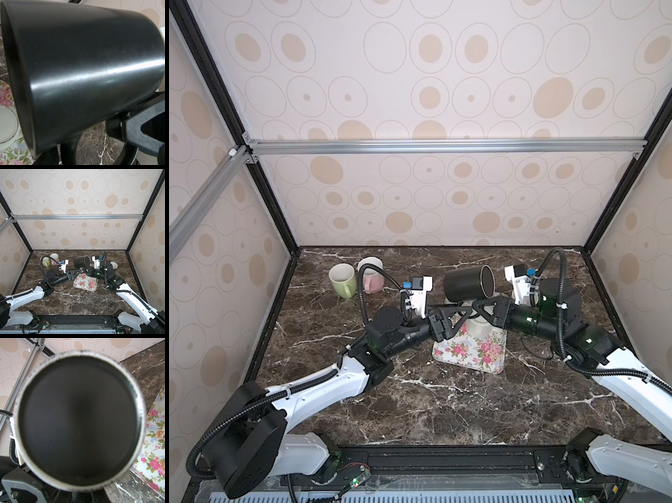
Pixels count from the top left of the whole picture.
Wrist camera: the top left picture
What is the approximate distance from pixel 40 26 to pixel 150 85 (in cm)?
8.3

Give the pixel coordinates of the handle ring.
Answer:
[99, 164]

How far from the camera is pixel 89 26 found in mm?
78

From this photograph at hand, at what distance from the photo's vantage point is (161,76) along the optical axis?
0.349 ft

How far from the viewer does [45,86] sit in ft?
0.214

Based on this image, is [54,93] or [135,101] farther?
[135,101]

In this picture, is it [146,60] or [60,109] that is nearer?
[60,109]

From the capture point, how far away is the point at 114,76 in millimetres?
82

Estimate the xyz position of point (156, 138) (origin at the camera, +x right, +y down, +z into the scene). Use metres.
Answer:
(0.079, 0.056, 0.144)

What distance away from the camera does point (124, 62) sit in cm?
8.4

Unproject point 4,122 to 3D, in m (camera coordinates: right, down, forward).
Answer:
(-0.132, 0.064, 0.285)

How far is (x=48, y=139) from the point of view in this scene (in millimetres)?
75

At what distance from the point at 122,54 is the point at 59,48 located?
38 mm

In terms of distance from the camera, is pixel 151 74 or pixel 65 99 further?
pixel 151 74

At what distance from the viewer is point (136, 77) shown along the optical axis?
0.091 metres

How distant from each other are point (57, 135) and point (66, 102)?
0.017 meters

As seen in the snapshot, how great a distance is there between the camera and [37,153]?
8.1 centimetres

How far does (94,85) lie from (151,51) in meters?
0.051
